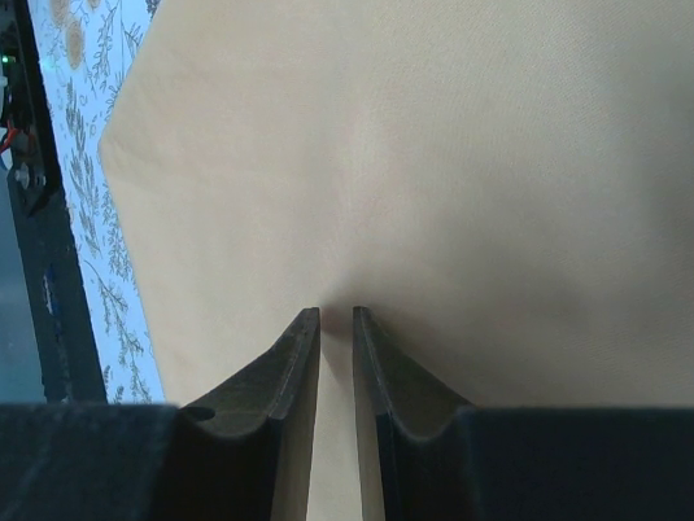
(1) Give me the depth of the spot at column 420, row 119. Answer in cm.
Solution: 13.1 cm.
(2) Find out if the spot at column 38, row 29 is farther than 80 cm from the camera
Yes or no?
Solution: no
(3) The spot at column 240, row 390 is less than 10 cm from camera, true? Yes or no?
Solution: yes
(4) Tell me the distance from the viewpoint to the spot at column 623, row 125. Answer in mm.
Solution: The camera is 99 mm from the spot at column 623, row 125.
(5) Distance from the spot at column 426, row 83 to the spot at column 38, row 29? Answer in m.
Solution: Around 0.330 m, point to point.
